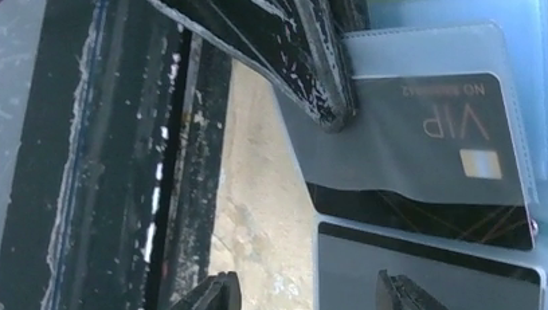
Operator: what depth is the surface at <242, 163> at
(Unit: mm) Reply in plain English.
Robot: The camera sees the surface at <242, 163> at a depth of 283 millimetres.
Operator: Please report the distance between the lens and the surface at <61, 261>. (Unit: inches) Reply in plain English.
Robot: The distance from the camera to the surface at <61, 261> is 12.8 inches.
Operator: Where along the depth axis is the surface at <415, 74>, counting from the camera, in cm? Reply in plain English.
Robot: The surface at <415, 74> sits 15.4 centimetres from the camera.
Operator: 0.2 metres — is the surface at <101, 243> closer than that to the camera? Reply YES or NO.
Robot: NO
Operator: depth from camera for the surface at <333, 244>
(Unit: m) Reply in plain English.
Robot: The surface at <333, 244> has a depth from the camera of 0.214 metres.
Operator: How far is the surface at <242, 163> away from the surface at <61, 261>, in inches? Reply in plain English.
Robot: Between the surface at <242, 163> and the surface at <61, 261>, the distance is 4.8 inches.
